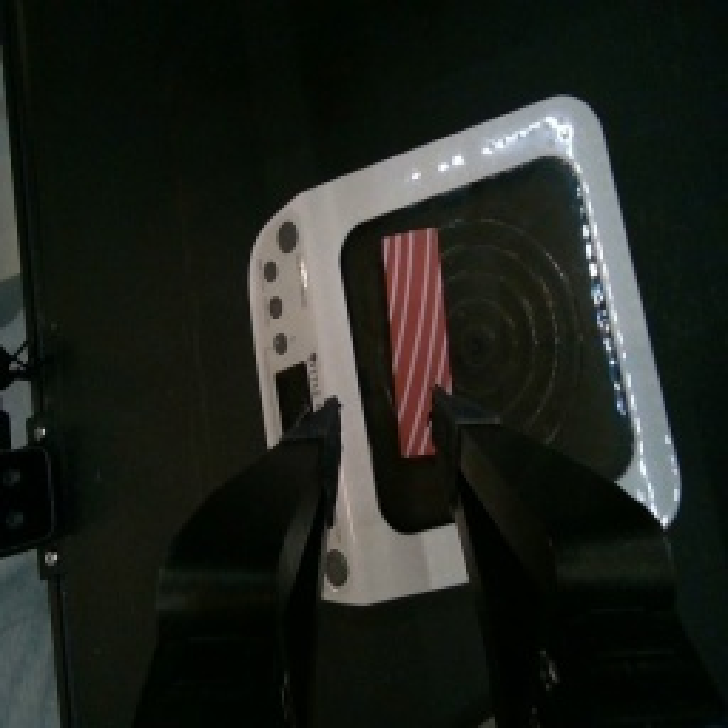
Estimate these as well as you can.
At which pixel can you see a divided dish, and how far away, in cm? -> I can't find the divided dish in this picture.
I'd like the distance from the camera to point (274, 419). I need it in cm. Reply in plain English. -> Depth: 23.5cm.
Give a pixel on the salmon, and its distance along the optical axis in cm. -> (419, 331), 20.7cm
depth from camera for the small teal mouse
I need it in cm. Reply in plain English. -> I don't see the small teal mouse anywhere in the frame.
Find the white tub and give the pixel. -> I can't see the white tub here.
